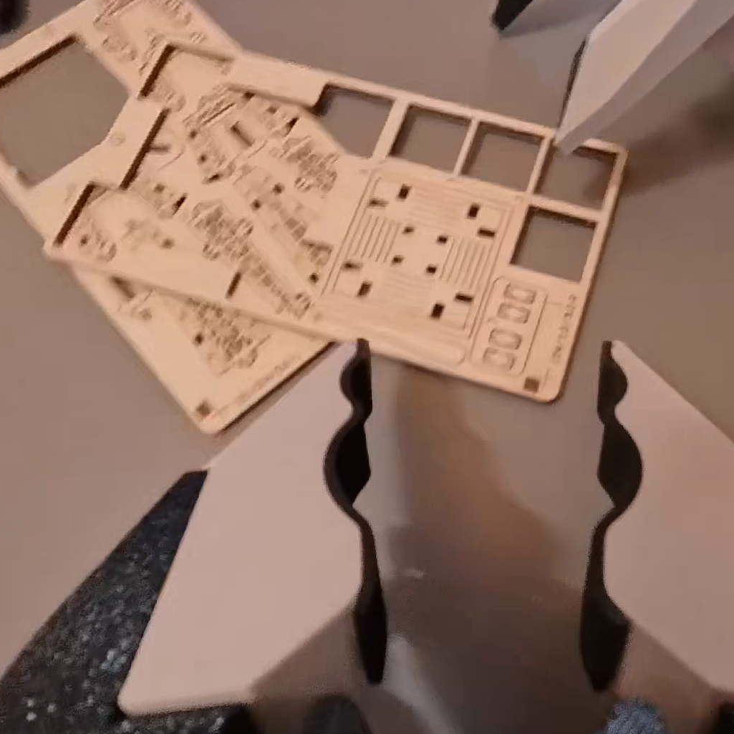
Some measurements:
Which lies at the greater depth: the surface at (213, 518) or the surface at (213, 145)?
the surface at (213, 145)

Compare the depth of the surface at (480, 689) and the surface at (173, 373); which is closer to the camera?
the surface at (480, 689)

Which of the surface at (605, 447) and the surface at (230, 721) is at the greater distance from the camera?
the surface at (605, 447)

Compute the depth of the surface at (387, 417) in camera coordinates. (in centimetres) No need to be exact.
17 cm

Can you estimate how far the surface at (230, 721) is from the surface at (173, 373)? (in centimetres) No need to be exact.
14 cm

